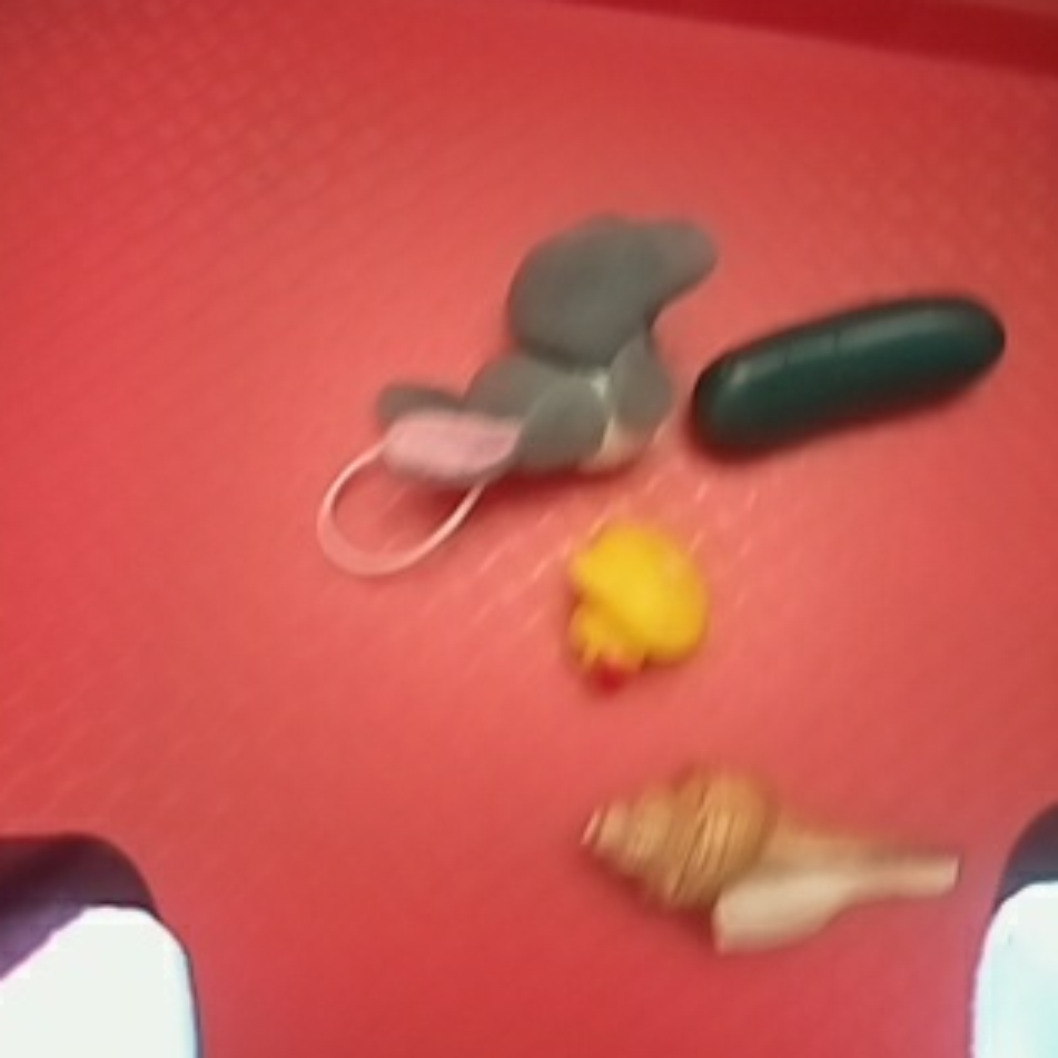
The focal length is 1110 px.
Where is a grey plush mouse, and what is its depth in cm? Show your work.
Position in the image: (579, 395)
Endpoints: (353, 569), (706, 238)
Apparent size = √((706 − 353)² + (569 − 238)²) = 484 px
Actual size ≈ 11.8 cm
Depth = focal length × actual size ÷ apparent size = 1110 × 11.8 ÷ 484 = 27.1 cm
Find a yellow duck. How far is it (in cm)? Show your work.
Position in the image: (639, 615)
Endpoints: (637, 525), (637, 669)
Apparent size = 669 − 525 = 144 px
Actual size ≈ 3.3 cm
Depth = focal length × actual size ÷ apparent size = 1110 × 3.3 ÷ 144 = 25.4 cm
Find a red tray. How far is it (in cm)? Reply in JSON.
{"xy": [91, 165], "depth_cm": 29.8}
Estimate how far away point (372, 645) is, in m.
0.271
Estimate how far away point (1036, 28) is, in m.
0.289
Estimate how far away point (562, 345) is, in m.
0.255
